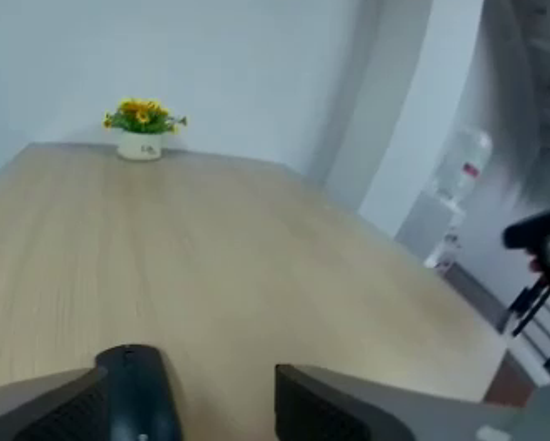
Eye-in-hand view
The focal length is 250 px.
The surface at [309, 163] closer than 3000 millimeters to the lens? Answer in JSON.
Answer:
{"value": true}
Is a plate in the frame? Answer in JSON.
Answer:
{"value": false}
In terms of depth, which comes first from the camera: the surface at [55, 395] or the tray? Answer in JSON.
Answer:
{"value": null}
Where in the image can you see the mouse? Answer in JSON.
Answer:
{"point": [138, 416]}
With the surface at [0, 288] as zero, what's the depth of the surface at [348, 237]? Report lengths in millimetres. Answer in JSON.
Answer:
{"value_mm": 458}
